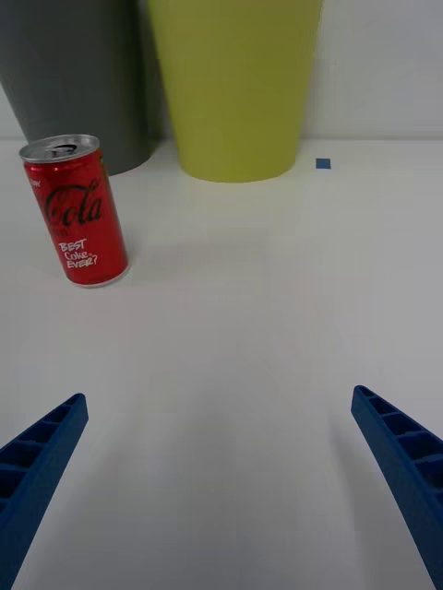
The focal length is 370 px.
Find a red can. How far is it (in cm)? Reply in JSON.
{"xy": [76, 210], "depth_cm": 24.2}
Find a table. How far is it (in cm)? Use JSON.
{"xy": [241, 370], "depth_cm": 21.8}
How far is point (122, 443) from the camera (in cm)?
18.4
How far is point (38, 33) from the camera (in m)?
0.357
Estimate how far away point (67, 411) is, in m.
0.130
